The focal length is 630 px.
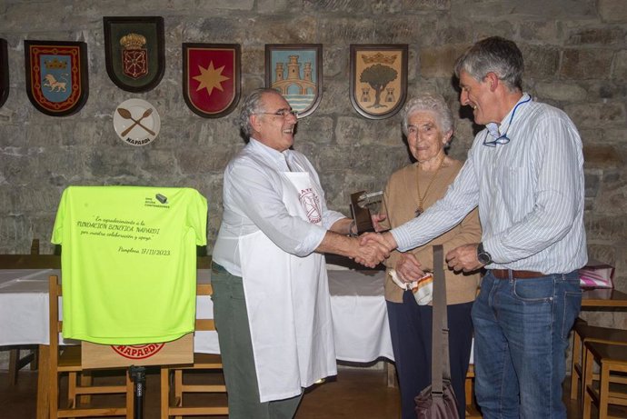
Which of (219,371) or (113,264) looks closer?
(113,264)

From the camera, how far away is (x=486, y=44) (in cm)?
208

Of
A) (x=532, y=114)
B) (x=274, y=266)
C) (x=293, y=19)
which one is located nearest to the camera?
(x=532, y=114)

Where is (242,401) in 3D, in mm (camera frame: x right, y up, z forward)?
(-283, -761, 2500)

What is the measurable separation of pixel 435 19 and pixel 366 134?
2.89 ft

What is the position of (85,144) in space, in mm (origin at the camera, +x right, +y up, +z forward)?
(-1567, 450, 4336)

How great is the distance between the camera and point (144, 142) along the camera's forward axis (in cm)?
431

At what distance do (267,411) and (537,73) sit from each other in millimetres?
2905

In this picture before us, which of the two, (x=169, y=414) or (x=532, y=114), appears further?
(x=169, y=414)

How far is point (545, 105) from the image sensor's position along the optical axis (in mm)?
2016

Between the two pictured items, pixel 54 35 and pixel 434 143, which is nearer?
pixel 434 143

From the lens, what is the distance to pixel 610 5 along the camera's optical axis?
408 centimetres

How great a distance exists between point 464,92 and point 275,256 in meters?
0.93

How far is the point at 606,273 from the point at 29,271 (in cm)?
320

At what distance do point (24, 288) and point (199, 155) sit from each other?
1590mm

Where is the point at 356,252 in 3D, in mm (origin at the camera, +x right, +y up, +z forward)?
(178, -176, 2598)

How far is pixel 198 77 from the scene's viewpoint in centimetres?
423

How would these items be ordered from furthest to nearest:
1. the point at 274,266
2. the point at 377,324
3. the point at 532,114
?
1. the point at 377,324
2. the point at 274,266
3. the point at 532,114

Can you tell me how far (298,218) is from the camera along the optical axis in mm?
2420

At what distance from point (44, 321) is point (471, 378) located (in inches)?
81.0

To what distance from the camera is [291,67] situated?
4195 millimetres

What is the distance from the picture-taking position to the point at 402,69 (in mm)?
4172

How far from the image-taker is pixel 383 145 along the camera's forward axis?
4.28 m
